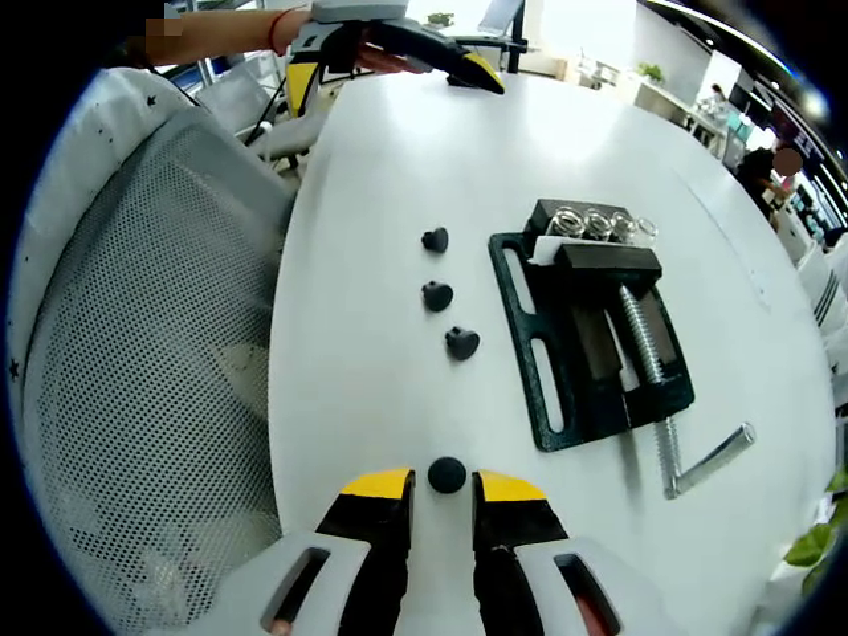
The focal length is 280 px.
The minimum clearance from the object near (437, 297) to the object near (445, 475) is 3.3 in.
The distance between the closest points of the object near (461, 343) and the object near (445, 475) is 2.1 in.
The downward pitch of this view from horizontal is 62°.
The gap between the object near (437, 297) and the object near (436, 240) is 1.1 in.
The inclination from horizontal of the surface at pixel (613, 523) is 0°.
